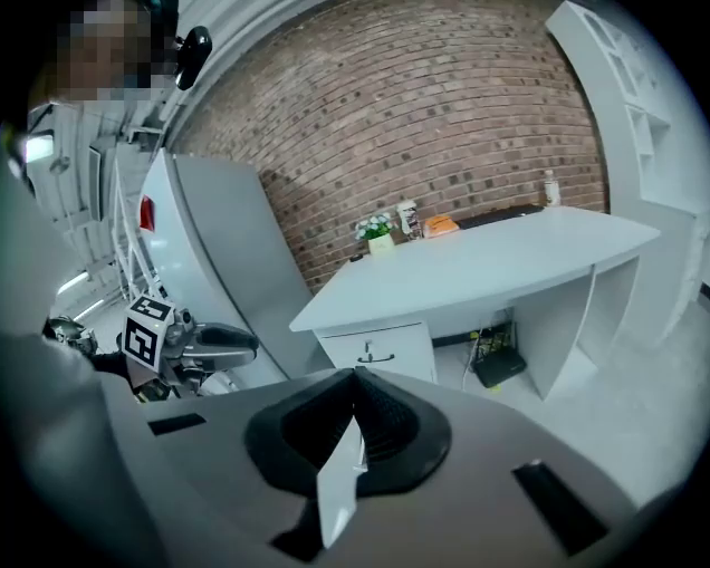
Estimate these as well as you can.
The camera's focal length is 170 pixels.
> Need depth of pixel (308,236) from the camera. Use millimetres.
around 964 mm
> Estimate the distance that separates pixel (208,331) and the black box at (502,363). Use millimetres.
around 1140 mm
> For this image, determine the depth of pixel (478,188). Use millimetres.
around 641 mm
> Pixel (293,213) or pixel (265,336), farther from camera?
pixel (293,213)
> At what distance from the camera does the black box at (502,363) appear? Use millimetres.
around 655 mm
> Is the gap between the camera and pixel (459,205) smaller than 400 mm? (Y/N)
N
